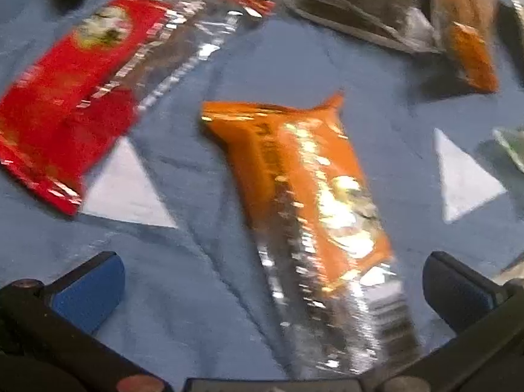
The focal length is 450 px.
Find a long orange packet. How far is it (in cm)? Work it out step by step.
Pixel: (310, 194)
Endpoints: (256, 248), (376, 208)
Apparent size = sqrt((376 - 256)^2 + (248 - 208)^2) = 126 px
Physical size ≈ 4.6 cm
Depth = focal length * physical size / apparent size = 450 * 4.6 / 126 = 16.4 cm
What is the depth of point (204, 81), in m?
0.199
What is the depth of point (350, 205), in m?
0.155
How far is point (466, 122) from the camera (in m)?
0.205
